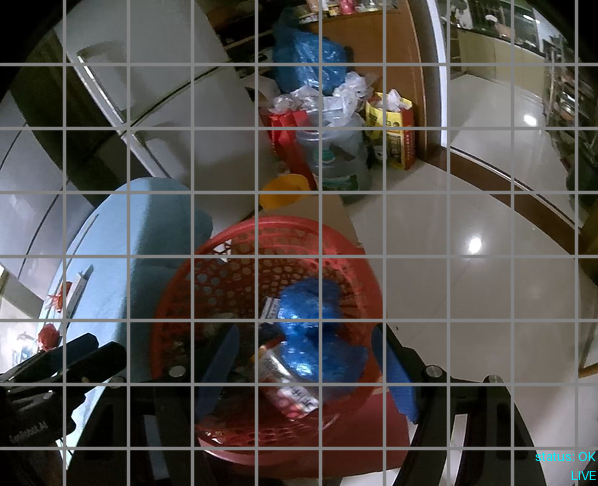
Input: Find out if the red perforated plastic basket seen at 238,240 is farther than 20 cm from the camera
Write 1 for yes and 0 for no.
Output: 1
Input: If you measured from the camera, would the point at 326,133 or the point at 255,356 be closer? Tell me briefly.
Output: the point at 255,356
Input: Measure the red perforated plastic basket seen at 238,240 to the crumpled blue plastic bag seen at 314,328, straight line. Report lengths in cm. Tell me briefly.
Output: Roughly 13.8 cm.
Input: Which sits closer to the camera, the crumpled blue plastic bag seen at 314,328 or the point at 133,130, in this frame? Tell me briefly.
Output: It's the crumpled blue plastic bag seen at 314,328.
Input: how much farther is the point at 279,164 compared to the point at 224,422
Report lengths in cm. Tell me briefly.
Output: The point at 279,164 sits 84.3 cm further back.
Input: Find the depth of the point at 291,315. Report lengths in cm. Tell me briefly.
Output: Maybe 20.6 cm.
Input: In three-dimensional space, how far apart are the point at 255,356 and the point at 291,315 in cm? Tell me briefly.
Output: Somewhere around 5.6 cm.
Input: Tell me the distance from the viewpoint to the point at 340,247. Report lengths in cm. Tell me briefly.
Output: The camera is 20.5 cm from the point at 340,247.
